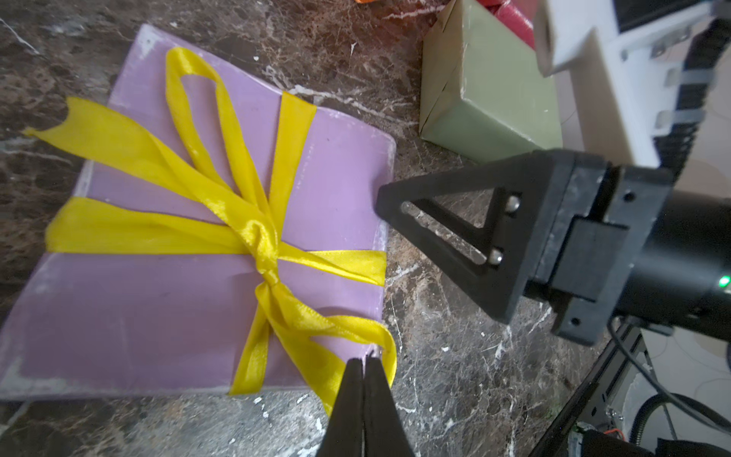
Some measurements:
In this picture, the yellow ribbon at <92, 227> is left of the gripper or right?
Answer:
Left.
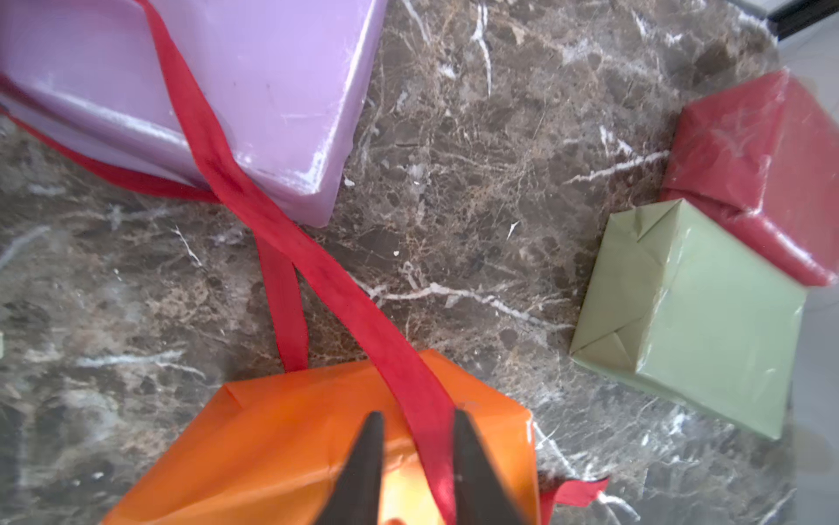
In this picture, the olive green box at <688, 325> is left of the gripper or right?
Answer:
Right.
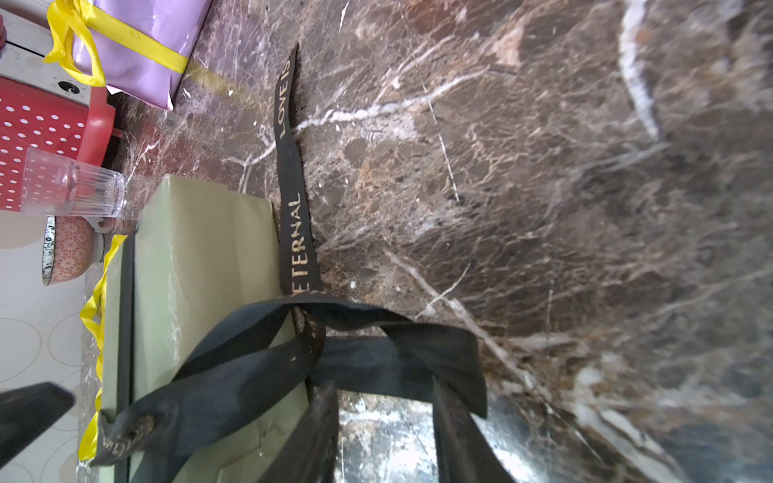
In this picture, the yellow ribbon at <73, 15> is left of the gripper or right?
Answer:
Left.
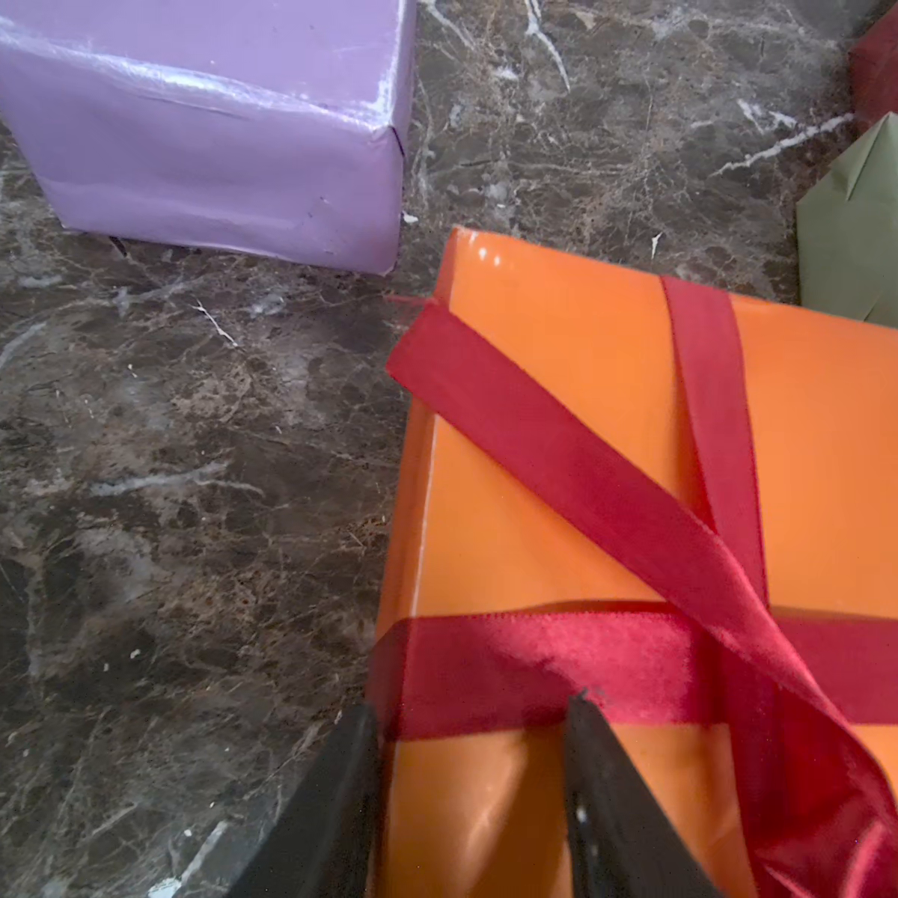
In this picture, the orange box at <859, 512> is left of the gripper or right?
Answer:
Right.
